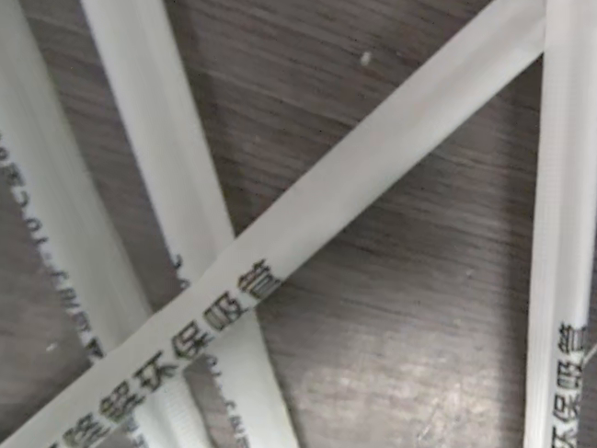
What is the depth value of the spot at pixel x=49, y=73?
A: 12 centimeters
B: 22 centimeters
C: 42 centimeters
A

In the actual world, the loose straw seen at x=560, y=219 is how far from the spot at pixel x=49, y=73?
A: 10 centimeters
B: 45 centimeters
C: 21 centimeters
A

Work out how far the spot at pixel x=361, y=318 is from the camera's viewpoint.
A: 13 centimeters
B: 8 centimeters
A

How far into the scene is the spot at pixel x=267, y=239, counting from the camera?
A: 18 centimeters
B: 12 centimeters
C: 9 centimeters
B

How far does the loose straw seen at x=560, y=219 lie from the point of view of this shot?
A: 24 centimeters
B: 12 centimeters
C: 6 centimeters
B

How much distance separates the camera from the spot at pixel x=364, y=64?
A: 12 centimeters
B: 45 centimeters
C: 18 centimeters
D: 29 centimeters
A

